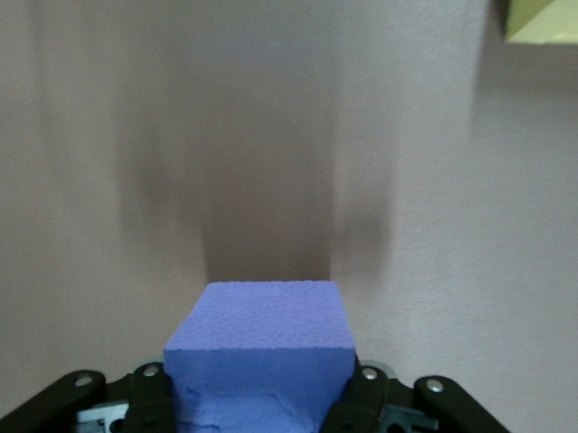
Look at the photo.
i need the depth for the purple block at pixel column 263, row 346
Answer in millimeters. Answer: 108 mm.
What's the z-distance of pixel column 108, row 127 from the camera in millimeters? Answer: 193 mm.
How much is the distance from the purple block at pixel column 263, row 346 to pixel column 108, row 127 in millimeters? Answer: 155 mm.
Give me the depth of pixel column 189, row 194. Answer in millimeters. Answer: 191 mm.
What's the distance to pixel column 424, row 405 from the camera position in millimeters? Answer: 102 mm.
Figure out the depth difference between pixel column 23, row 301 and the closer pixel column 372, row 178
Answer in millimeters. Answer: 45 mm.
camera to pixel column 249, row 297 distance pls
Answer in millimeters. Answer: 147 mm.
